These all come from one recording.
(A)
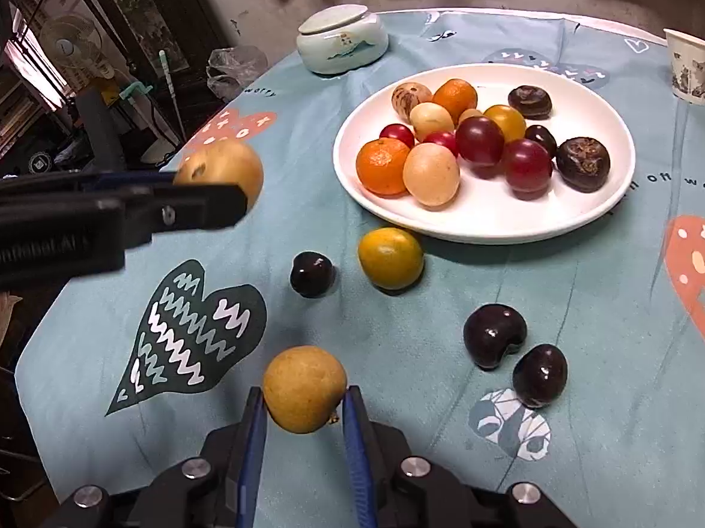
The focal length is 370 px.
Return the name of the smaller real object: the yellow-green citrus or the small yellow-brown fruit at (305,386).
the small yellow-brown fruit
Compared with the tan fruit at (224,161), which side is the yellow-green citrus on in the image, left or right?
right
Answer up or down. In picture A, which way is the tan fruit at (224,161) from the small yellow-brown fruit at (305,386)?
up
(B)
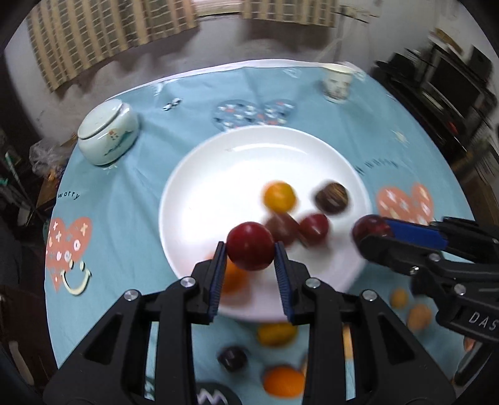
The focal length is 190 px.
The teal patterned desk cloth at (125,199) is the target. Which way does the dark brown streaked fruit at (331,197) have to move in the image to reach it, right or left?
left
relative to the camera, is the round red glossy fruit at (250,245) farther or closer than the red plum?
closer
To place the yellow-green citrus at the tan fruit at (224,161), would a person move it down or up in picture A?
up
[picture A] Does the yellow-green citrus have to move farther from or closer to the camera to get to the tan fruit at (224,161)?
closer
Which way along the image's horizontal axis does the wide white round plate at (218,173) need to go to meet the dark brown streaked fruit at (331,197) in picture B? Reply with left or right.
right
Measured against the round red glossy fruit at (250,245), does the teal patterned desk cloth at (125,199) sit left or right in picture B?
left
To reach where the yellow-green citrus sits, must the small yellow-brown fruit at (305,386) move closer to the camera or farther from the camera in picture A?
farther
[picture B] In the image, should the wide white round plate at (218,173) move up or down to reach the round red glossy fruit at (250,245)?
down
